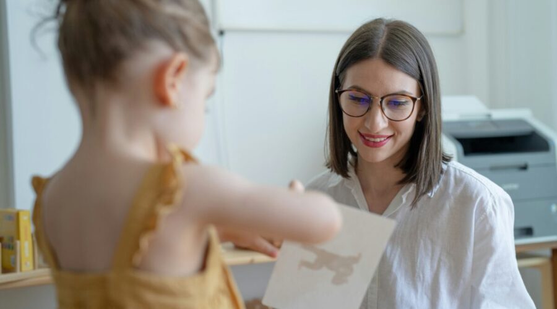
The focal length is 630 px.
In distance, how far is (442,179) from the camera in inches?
59.0

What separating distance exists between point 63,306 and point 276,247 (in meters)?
0.42

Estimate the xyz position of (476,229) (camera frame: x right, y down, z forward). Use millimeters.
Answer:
(444, 169, 1422)

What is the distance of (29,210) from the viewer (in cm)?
224

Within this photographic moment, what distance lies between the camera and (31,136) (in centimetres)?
235

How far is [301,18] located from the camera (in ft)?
9.28

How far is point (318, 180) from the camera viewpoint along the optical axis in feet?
5.61

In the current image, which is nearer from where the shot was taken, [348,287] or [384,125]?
[348,287]

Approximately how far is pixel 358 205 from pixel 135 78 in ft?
3.16

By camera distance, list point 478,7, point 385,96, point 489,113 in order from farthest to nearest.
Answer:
point 478,7
point 489,113
point 385,96

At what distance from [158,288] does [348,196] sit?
3.16ft

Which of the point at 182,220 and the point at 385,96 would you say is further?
the point at 385,96

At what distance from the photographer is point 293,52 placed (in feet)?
9.23

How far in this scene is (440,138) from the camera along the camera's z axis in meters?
1.49

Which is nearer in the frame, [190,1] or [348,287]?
[190,1]

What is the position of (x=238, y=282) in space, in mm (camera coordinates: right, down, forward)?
(-176, 566, 2789)

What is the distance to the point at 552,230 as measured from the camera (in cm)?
251

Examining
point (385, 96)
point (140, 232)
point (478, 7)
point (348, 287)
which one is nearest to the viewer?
point (140, 232)

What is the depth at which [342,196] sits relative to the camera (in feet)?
5.27

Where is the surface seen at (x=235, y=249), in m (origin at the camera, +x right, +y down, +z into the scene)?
(-0.16, 0.36, 2.38)

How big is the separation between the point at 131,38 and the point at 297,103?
85.2 inches

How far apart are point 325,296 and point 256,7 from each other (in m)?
1.82

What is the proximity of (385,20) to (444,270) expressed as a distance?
61 cm
